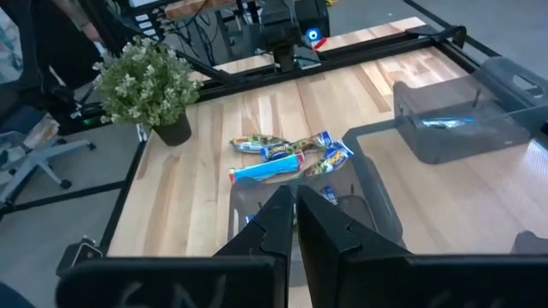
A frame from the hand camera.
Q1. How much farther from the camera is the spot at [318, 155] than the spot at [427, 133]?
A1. approximately 0.105 m

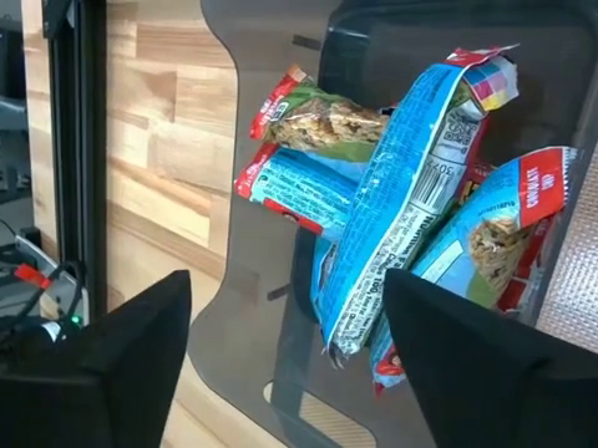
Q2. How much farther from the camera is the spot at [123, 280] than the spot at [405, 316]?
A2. approximately 0.294 m

